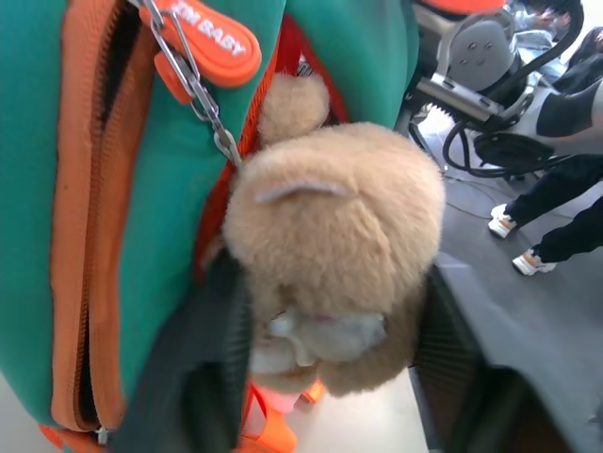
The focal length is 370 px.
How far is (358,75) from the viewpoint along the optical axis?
88mm

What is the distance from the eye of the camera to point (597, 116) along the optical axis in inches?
10.90

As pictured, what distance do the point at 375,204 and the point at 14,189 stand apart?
0.071 metres

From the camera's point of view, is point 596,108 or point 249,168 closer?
point 249,168

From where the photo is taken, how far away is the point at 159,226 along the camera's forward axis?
0.252 ft

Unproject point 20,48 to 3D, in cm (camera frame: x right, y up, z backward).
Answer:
(-4.8, 3.0, -6.2)

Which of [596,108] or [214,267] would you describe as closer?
[214,267]

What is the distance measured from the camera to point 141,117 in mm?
74

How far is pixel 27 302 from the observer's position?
0.281 ft

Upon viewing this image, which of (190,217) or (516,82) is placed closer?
(190,217)

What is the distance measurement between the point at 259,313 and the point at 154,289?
23 millimetres

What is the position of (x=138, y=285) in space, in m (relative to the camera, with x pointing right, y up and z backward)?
(-0.035, -0.013, -0.080)

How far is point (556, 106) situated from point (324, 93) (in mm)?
289

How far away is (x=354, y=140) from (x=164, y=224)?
0.150 ft

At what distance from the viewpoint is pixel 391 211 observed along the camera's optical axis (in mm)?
73

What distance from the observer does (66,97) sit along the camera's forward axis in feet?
0.226

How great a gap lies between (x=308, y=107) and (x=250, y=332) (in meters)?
0.052

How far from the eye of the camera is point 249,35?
7.0 centimetres

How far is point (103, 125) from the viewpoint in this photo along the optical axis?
0.072 meters

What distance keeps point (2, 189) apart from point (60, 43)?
3.1cm

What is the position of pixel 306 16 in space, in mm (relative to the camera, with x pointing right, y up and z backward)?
(1, 47, -83)
